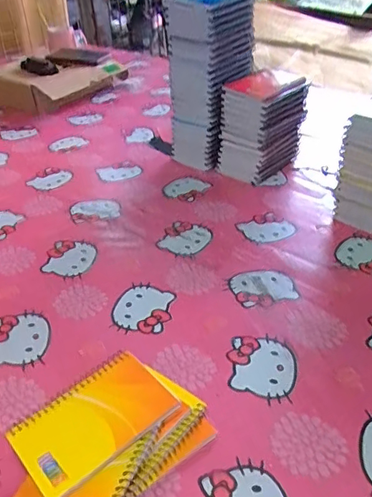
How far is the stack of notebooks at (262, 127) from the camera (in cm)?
86.0
